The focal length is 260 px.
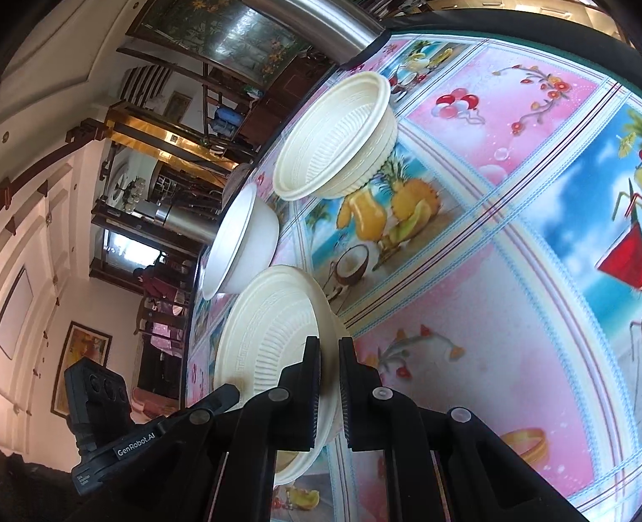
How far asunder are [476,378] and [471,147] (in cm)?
13.5

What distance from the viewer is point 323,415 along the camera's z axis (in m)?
0.09

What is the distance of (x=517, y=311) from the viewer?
8.5 cm

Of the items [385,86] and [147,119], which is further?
[147,119]

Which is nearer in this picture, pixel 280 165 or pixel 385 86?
pixel 385 86

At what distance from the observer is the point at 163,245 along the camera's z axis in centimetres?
383.9

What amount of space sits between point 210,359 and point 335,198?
12.62 inches

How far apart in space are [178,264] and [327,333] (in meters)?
3.82

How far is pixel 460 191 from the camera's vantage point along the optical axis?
0.430 ft

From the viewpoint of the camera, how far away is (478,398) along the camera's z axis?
84 millimetres

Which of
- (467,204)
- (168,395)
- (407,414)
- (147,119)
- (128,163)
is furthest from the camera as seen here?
(128,163)

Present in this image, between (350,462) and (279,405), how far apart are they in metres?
0.09

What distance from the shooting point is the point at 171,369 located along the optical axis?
3.42 metres

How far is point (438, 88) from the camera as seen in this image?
0.573 ft

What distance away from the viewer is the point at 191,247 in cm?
406.2

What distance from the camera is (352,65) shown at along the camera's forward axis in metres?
0.36

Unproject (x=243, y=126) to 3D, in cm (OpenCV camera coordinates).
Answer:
(-90.3, -157.5, 261.7)

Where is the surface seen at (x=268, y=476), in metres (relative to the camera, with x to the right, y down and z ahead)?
(-0.013, 0.050, 0.044)

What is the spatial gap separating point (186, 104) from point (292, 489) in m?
6.21

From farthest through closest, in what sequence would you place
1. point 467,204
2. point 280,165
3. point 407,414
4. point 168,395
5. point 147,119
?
point 168,395 > point 147,119 > point 280,165 > point 467,204 > point 407,414

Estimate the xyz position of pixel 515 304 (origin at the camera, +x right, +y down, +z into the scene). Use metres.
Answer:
(0.084, 0.017, 0.087)

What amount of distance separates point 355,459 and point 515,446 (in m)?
0.09

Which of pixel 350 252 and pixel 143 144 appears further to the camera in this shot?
pixel 143 144
